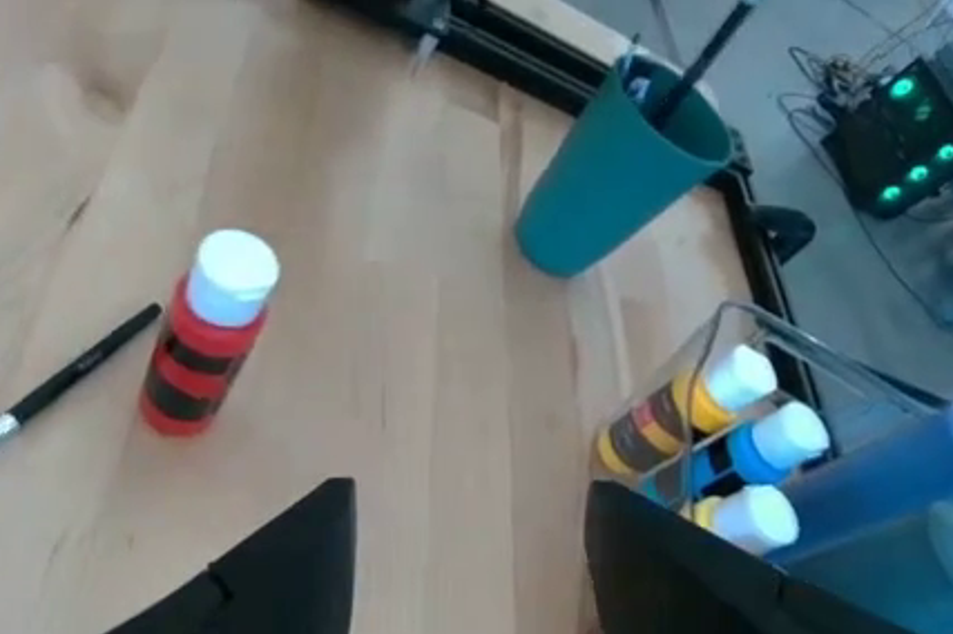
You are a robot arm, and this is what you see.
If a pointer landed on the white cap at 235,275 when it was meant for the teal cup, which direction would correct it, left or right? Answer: right
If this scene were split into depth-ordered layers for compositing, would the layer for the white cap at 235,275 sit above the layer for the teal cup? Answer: yes
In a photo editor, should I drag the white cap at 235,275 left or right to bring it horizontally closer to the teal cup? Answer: right
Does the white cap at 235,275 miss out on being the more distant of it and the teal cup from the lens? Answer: yes
